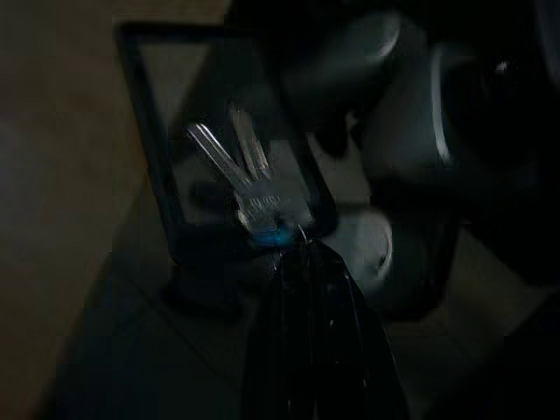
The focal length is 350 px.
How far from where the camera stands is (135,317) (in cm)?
77.4

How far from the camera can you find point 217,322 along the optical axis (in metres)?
0.819

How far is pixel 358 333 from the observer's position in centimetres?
7.2

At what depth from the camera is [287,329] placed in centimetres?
7.2

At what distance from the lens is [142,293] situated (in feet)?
2.572

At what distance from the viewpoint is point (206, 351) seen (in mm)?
805

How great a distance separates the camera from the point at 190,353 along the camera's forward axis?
797 millimetres

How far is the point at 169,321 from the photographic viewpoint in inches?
31.25

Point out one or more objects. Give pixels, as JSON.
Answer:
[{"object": "keys", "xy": [249, 179]}]

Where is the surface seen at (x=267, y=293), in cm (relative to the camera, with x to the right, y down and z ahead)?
(-0.3, 2.0, 8.6)
